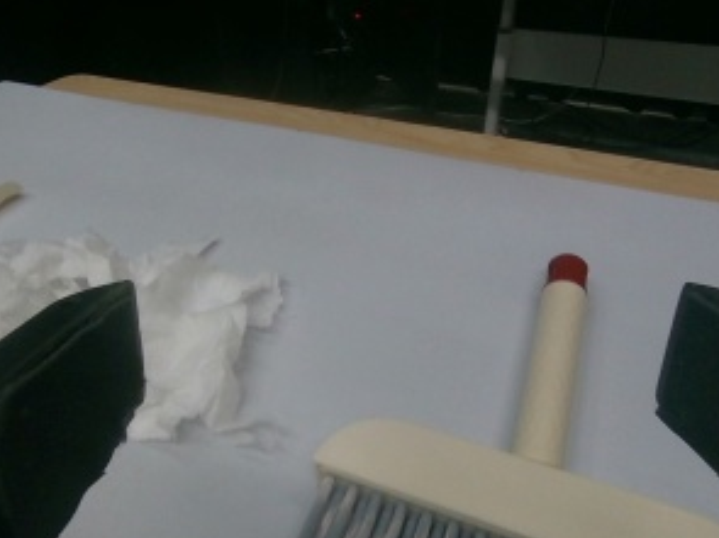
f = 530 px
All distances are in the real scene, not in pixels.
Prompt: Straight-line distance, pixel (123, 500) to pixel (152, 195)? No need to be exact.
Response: 0.25 m

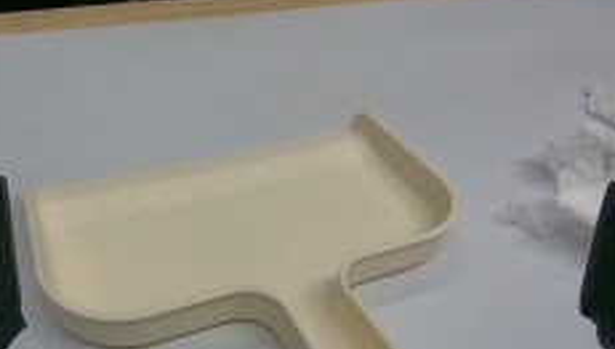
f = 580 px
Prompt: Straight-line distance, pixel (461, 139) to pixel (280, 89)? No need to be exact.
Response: 0.11 m

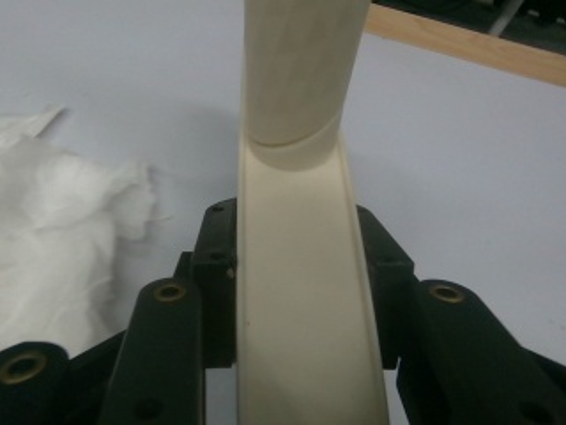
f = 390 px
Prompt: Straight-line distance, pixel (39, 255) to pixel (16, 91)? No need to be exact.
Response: 0.13 m

